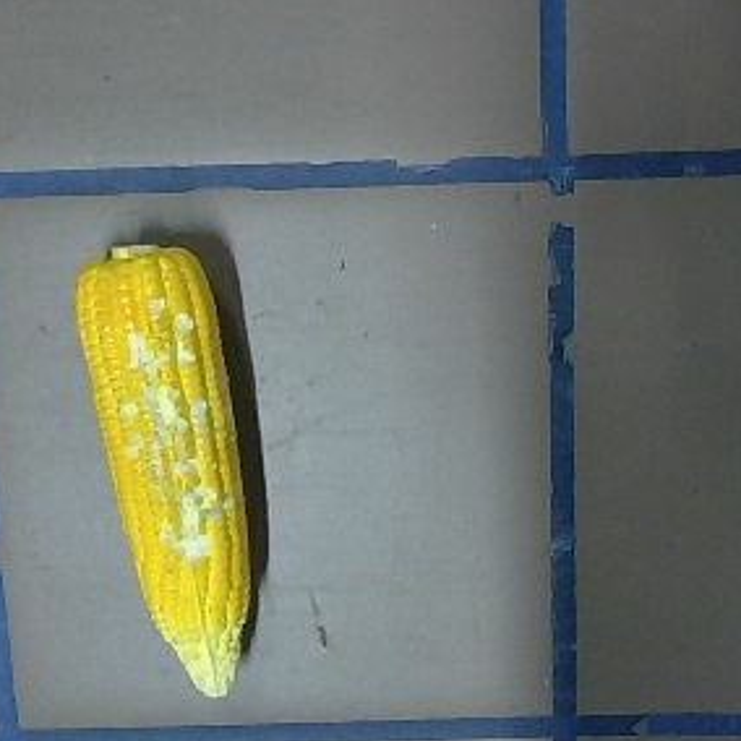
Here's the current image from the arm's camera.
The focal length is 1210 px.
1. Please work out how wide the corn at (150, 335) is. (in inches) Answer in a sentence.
The width across the corn at (150, 335) works out to 1.9 inches.
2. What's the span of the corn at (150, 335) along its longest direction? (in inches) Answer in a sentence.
The estimate for the length of the corn at (150, 335) is 7.3 inches.
